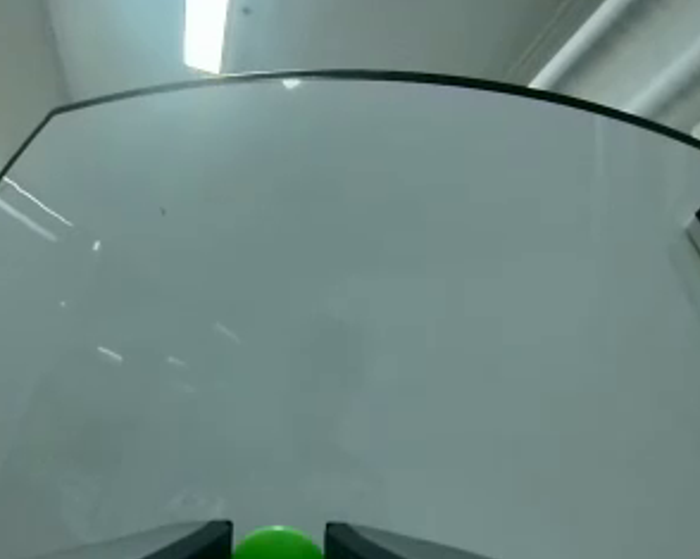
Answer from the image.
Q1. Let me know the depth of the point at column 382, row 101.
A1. About 43.0 cm.

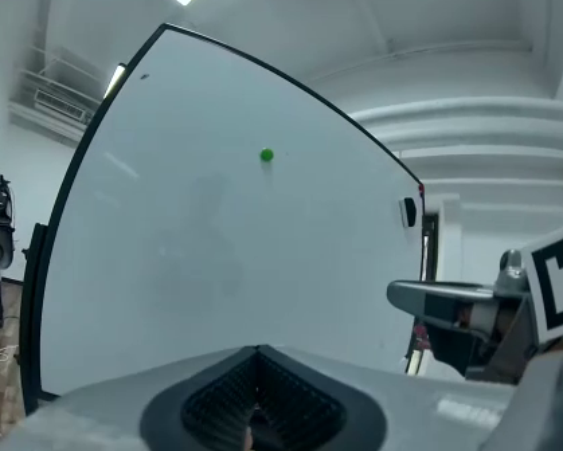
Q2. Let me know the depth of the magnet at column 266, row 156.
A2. About 46.6 cm.

